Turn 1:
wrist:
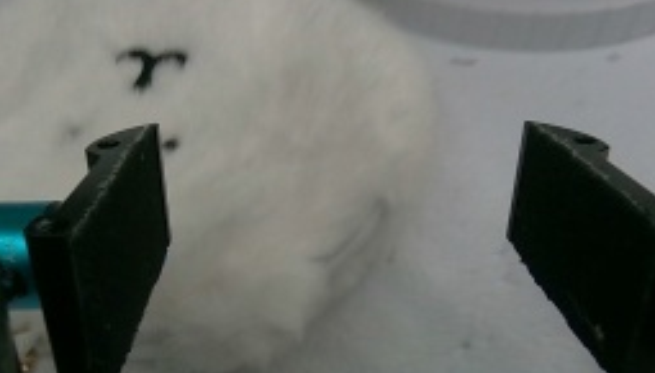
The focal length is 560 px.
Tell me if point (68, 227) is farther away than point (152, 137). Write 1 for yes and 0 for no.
0
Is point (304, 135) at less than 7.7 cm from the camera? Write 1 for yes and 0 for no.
0
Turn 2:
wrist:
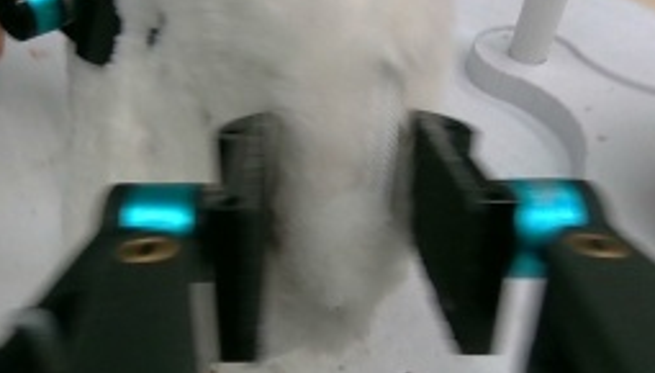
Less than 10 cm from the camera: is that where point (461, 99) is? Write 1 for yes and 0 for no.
0
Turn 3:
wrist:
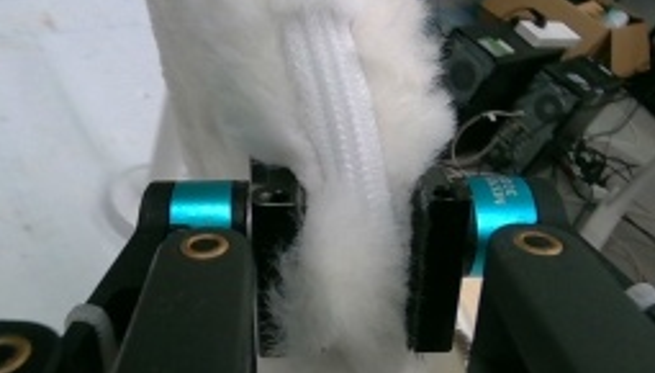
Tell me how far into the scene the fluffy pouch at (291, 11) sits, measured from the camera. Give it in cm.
10 cm
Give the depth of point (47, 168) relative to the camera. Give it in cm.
34 cm
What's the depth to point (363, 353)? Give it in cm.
10 cm
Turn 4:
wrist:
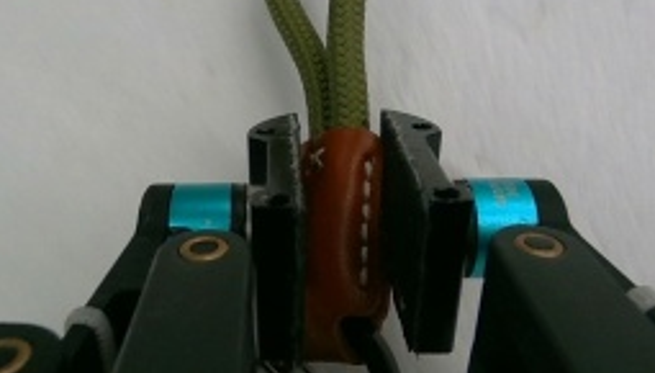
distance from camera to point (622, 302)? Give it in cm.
7 cm
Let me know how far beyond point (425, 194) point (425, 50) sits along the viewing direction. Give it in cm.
6 cm
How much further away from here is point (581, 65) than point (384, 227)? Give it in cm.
3 cm
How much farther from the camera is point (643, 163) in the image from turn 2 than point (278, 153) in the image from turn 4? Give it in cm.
15 cm
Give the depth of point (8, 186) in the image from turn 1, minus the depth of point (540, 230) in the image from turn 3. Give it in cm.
5 cm
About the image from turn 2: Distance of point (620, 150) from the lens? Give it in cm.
25 cm
